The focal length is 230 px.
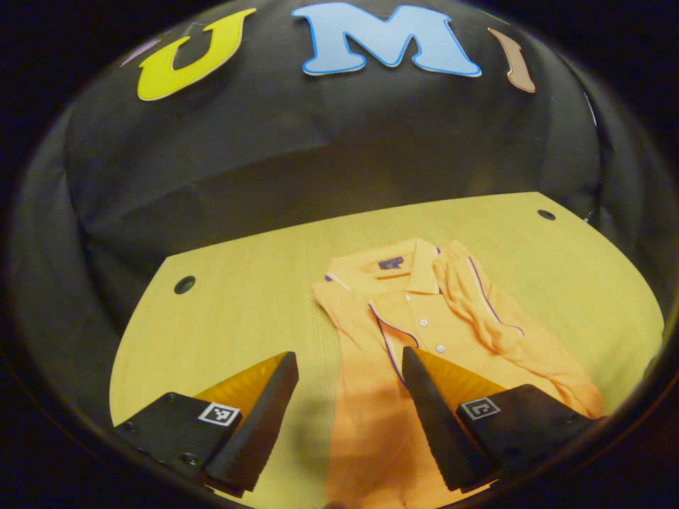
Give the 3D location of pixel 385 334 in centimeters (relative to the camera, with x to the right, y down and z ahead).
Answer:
(5.0, 10.1, 23.3)

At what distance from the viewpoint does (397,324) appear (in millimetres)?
225

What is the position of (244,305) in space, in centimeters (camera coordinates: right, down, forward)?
(-15.0, 9.0, 32.7)

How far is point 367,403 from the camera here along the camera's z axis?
0.557 feet

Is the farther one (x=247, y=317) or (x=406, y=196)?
(x=406, y=196)

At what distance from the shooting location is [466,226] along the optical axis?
0.412 m

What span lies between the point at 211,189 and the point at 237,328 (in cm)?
34.1

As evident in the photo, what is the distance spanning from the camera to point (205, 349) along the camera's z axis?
0.841 feet

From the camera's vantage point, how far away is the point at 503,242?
35.2 centimetres

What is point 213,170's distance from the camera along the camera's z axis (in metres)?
0.399

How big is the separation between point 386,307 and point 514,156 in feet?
2.061

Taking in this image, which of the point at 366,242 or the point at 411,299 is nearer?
the point at 411,299

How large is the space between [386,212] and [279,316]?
0.349 m

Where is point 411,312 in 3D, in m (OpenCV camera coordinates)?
(0.086, 0.079, 0.252)

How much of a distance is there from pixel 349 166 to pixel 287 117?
0.579 ft

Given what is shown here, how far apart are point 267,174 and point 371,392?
45.8 centimetres

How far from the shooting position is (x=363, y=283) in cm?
31.4

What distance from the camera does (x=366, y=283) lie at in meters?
0.312

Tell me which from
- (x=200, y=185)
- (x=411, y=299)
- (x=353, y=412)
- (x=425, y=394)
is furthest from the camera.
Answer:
(x=200, y=185)

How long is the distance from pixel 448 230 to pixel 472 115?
1.130ft

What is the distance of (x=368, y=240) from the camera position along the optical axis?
426 millimetres

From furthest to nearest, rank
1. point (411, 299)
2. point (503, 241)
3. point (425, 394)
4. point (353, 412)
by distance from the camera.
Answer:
point (503, 241) → point (411, 299) → point (353, 412) → point (425, 394)

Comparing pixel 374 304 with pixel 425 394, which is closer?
pixel 425 394
